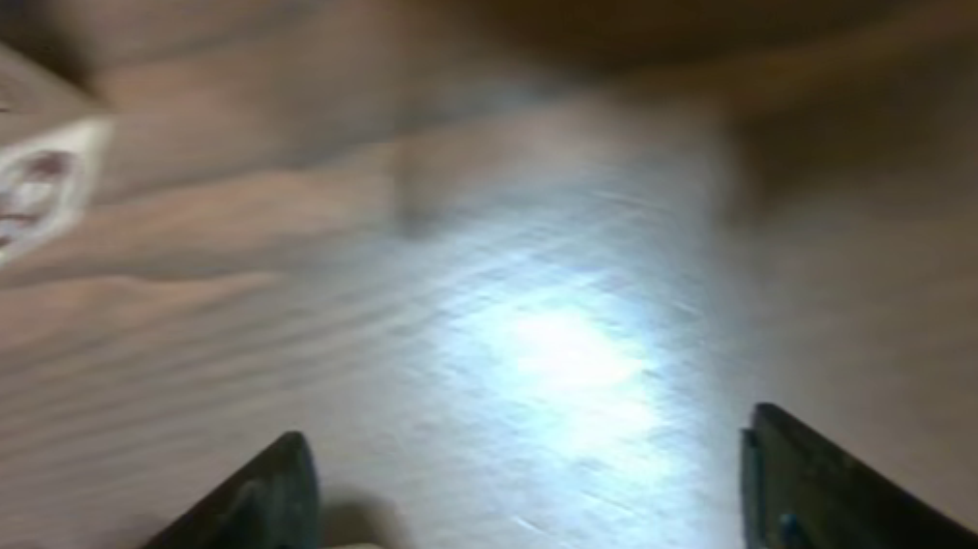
what is distance of the block at (4, 134) to the camera
Report lengths in cm. Just the number. Answer: 10.3
In order to align with the block at (4, 134), should the arm translate left or right? Answer: left
Up or down in the image to point at the block at (4, 134)? Answer: up
